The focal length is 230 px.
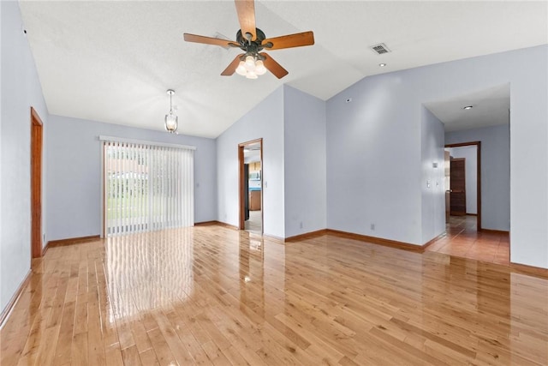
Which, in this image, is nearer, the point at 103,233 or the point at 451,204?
the point at 103,233

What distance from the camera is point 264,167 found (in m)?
5.16

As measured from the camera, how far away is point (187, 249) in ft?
13.9

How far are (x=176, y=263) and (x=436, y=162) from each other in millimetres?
5357

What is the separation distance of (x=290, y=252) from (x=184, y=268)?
5.67ft

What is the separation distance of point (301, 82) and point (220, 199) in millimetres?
3966

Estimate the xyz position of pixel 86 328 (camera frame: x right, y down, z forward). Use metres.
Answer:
(-1.58, 1.22, 1.92)

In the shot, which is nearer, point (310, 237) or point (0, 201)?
point (0, 201)

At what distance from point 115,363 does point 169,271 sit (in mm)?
1668

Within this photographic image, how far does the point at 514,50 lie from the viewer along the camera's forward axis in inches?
128

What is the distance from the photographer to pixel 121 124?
539 centimetres

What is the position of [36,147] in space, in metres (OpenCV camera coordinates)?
(-4.01, -0.59, 3.86)

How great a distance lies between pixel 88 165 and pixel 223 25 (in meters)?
4.28

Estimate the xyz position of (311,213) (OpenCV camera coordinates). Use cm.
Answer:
(84, 68, 518)

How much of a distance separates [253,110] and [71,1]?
341 centimetres

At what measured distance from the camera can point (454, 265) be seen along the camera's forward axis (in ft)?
11.0

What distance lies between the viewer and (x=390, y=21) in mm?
2865

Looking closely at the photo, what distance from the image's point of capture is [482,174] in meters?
5.68

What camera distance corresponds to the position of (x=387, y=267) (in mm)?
3297

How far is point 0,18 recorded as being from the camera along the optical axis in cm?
201

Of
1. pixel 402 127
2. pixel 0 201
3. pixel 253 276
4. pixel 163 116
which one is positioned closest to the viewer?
pixel 0 201

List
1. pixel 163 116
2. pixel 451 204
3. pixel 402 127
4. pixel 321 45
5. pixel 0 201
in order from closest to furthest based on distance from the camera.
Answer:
1. pixel 0 201
2. pixel 321 45
3. pixel 402 127
4. pixel 163 116
5. pixel 451 204

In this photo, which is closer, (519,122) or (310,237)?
(519,122)
